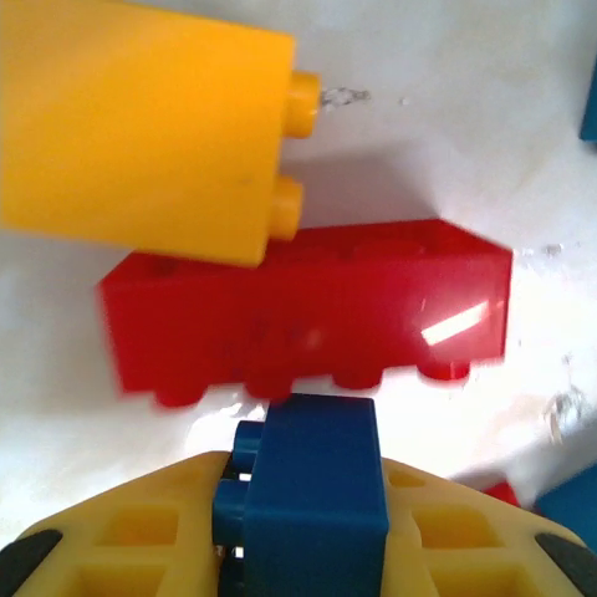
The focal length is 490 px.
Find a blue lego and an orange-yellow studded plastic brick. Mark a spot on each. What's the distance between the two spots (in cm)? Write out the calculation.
Blue lego: at (309, 522), depth ≈ 6.3 cm
Orange-yellow studded plastic brick: at (143, 118), depth ≈ 6.5 cm
Difference across the image ≈ 5.8 cm
Depth difference = 6.5 - 6.3 = 0.2 cm
Total distance = √(difference across the image² + depth difference²) = √(5.8² + 0.2²) = 5.8 cm
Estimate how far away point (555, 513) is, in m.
0.123
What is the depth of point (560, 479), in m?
0.128
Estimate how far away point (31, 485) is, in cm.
11.8
